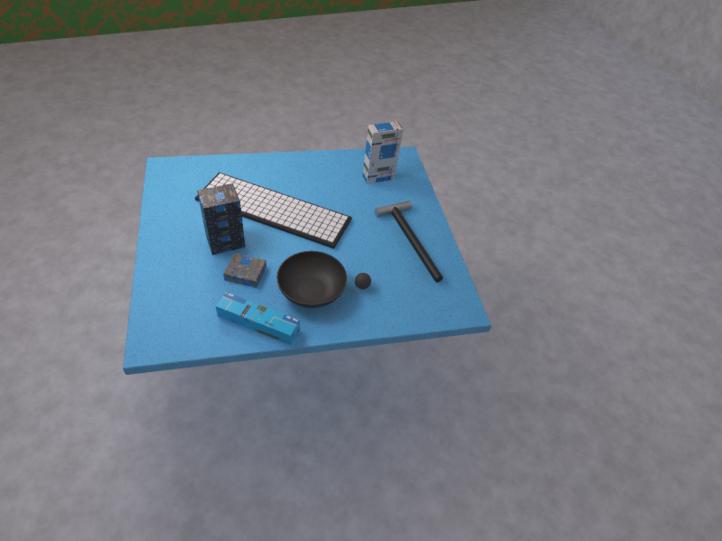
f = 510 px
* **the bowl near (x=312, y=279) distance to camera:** 1.32 meters
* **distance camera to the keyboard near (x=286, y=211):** 1.45 meters
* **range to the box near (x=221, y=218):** 1.26 meters
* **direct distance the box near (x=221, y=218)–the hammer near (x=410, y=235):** 0.51 meters
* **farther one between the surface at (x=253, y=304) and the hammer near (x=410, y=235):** the hammer near (x=410, y=235)
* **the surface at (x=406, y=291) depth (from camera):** 1.33 meters
